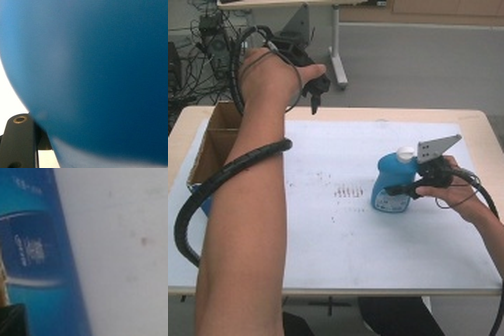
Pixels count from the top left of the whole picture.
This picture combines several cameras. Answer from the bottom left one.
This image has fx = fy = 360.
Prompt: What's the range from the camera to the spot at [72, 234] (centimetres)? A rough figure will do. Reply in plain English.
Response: It's roughly 38 cm from the lens.

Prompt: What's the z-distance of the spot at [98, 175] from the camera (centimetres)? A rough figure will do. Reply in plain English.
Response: It's 37 cm away.

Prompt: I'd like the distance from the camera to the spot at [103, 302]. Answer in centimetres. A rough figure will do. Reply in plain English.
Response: Roughly 38 cm.

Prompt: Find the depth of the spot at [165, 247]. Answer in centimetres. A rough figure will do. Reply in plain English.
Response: It's about 36 cm away.

